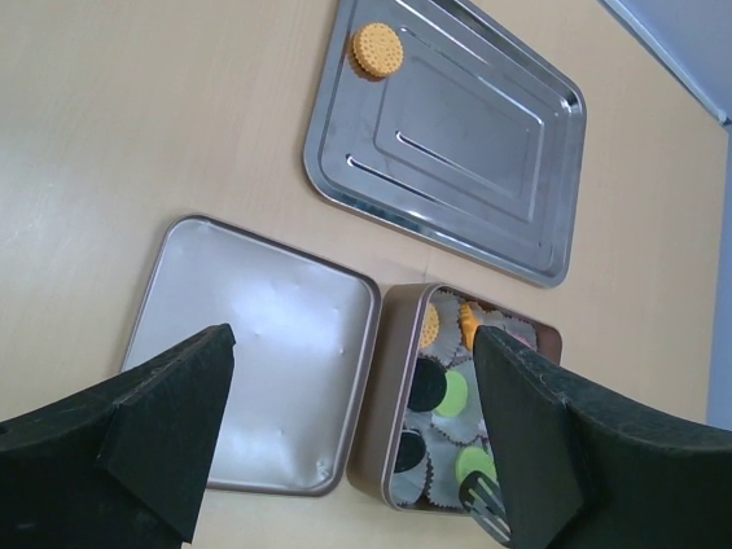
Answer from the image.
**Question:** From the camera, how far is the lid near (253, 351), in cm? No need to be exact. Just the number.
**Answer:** 38

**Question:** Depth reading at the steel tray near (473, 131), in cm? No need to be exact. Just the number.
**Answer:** 52

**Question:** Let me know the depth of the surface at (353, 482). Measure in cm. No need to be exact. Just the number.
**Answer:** 42

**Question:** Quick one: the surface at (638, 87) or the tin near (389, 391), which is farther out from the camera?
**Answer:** surface at (638, 87)

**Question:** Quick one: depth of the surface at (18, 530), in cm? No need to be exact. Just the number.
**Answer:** 6

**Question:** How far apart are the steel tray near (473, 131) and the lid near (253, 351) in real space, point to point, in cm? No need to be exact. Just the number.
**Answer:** 32

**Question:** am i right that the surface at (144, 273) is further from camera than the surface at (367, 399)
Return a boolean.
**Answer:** false

